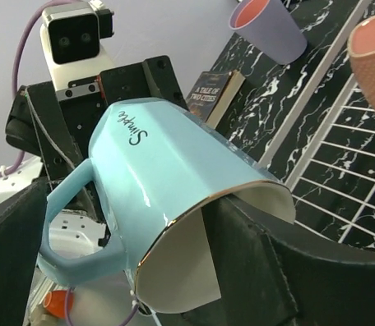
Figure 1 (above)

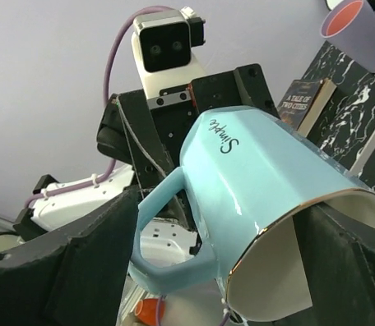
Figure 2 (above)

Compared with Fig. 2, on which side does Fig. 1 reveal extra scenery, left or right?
Right
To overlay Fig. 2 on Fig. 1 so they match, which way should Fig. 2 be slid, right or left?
Left
